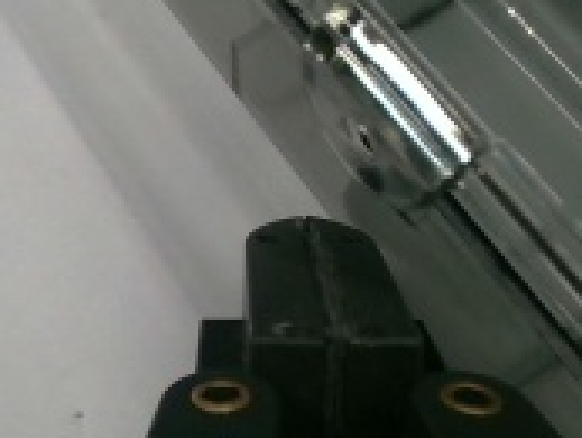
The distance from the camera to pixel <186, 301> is 11.6 cm.
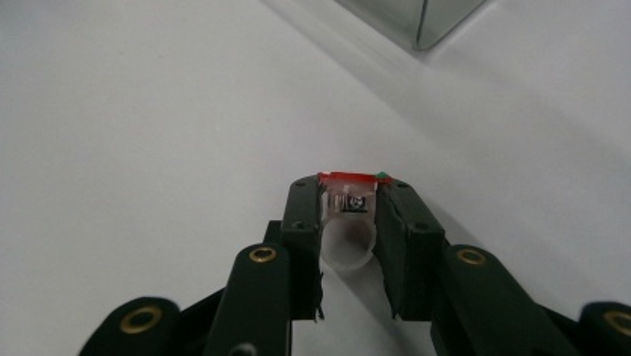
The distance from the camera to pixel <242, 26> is 16.0 cm.
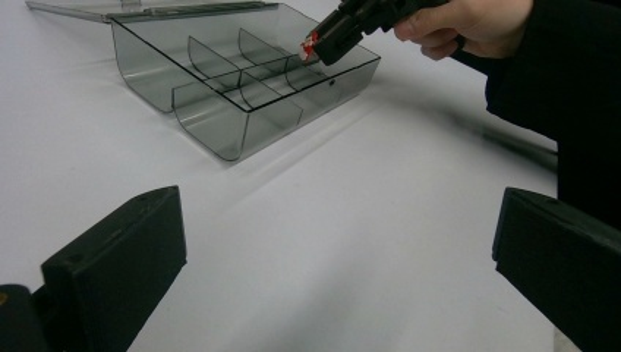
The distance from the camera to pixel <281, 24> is 33.7 cm.
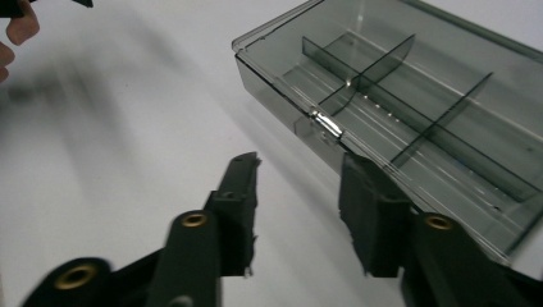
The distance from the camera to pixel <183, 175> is 20.0 cm.
